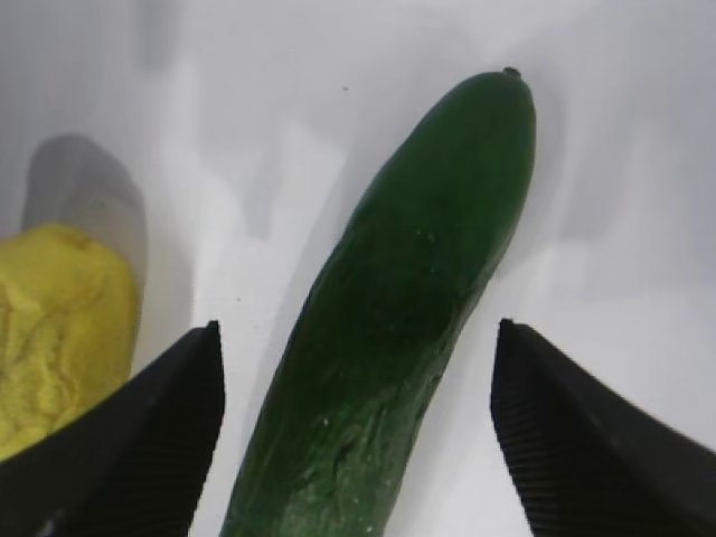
how far to the lemon located at <56, 324> from the fingertips -> Around 0.075m.
The cucumber located at <392, 337> is the target. How far do I shift sideways and vertically to align? -> Right 0.008m, then up 0.007m.
